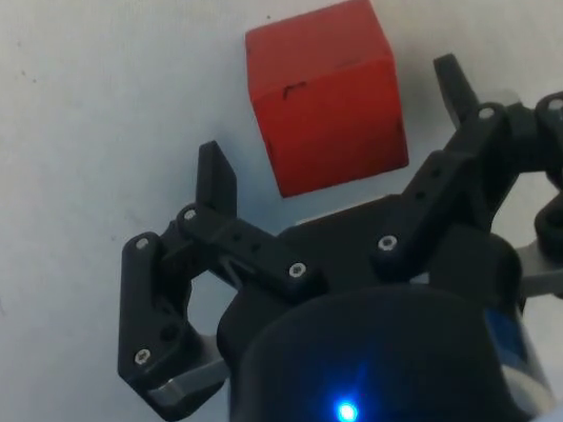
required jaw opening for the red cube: 5.0cm
